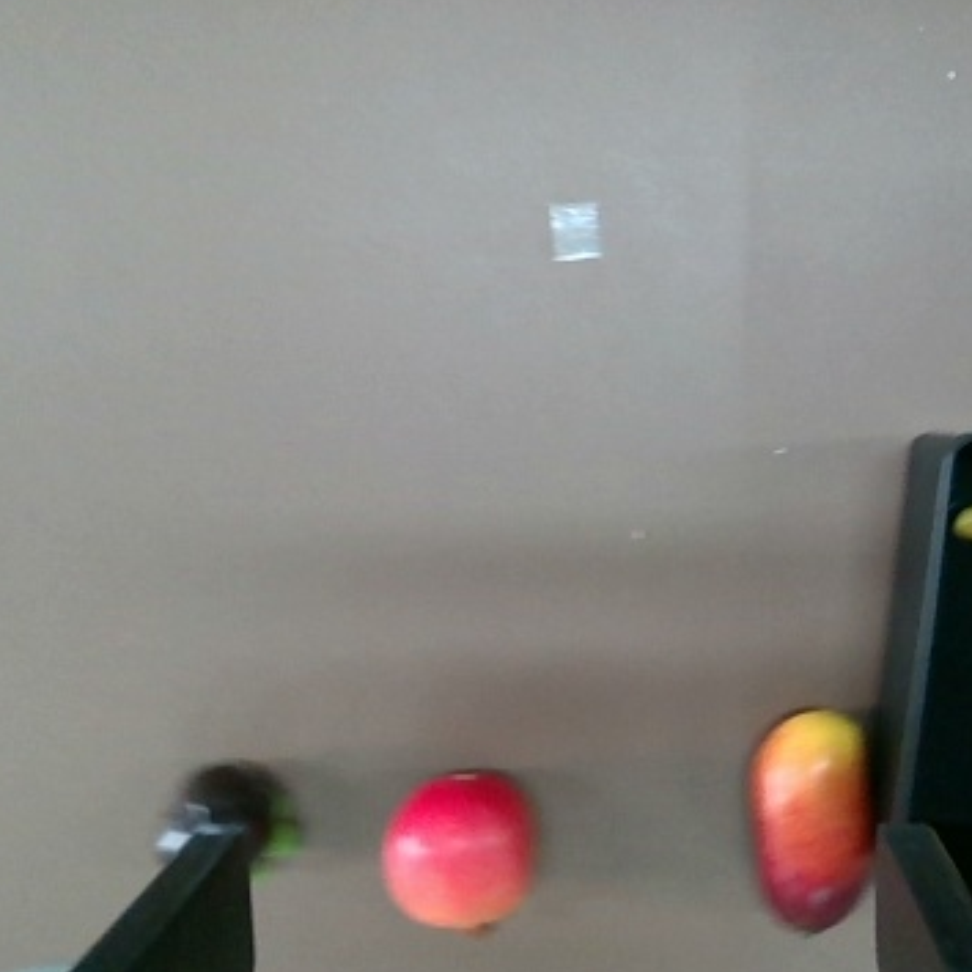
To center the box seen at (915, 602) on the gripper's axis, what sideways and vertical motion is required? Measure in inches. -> Right 5.8 inches, down 1.8 inches
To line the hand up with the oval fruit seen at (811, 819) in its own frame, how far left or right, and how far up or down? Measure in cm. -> Right 10.0 centimetres, down 16.2 centimetres
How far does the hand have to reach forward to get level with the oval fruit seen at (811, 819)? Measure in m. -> 0.374 metres
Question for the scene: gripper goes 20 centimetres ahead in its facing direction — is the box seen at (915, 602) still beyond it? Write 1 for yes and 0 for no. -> 1
